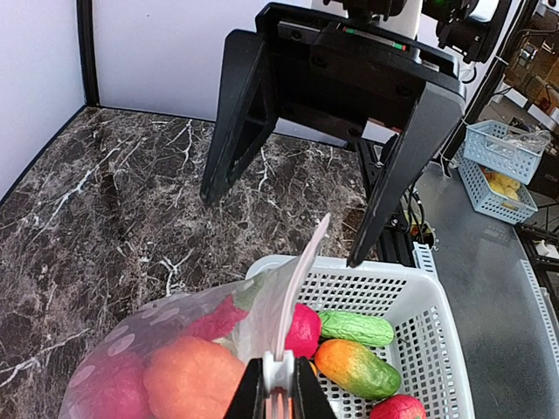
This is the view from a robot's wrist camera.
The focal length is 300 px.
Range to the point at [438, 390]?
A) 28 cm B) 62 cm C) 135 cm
A)
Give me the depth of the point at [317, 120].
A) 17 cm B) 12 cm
A)
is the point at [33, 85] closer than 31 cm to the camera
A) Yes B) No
B)
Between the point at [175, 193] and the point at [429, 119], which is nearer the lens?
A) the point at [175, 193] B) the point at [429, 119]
B)
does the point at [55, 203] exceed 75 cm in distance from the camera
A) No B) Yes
A)
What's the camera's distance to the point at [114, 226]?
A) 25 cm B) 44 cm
B)
